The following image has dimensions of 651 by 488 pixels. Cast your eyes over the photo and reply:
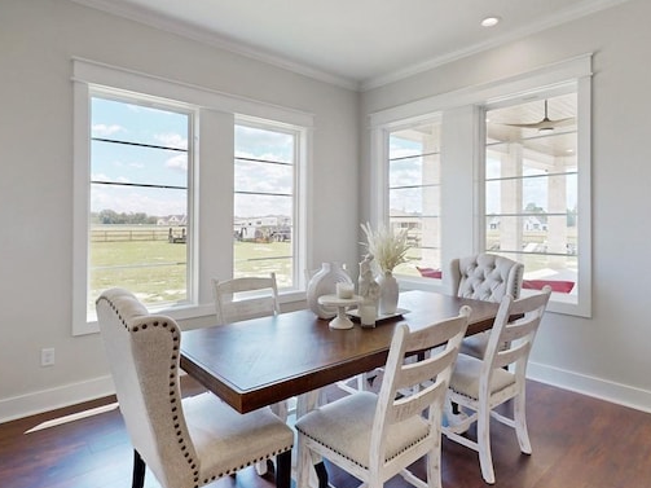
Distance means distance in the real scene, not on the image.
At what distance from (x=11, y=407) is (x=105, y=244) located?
1216mm

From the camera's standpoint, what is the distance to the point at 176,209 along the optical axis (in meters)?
3.56

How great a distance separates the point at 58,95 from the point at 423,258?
134 inches

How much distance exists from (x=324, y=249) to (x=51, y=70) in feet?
8.98

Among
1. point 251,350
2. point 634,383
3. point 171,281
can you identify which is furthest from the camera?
point 171,281

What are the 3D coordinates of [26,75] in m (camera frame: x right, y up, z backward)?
(-1.97, 1.12, -2.82)

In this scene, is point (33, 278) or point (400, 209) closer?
point (33, 278)

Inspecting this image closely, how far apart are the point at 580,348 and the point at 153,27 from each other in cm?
422

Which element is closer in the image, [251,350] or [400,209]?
[251,350]

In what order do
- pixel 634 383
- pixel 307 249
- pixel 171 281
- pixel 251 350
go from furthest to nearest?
1. pixel 307 249
2. pixel 171 281
3. pixel 634 383
4. pixel 251 350

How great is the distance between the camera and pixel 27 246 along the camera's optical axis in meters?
2.84

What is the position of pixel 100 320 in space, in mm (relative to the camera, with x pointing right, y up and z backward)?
(-770, -263, -1439)

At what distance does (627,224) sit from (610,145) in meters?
0.59

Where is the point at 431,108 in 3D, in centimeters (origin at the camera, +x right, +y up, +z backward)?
(107, 136, -394)

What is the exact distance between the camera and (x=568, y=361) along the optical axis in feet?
9.96

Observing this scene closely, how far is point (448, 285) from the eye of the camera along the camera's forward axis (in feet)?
12.8

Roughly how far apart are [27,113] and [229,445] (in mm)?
2662

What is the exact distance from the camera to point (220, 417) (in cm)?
165

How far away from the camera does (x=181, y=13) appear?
319 cm

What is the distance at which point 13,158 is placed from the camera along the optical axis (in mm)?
2776

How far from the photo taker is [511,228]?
3.48m

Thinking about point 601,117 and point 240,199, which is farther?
point 240,199

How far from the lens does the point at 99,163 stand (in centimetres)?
320
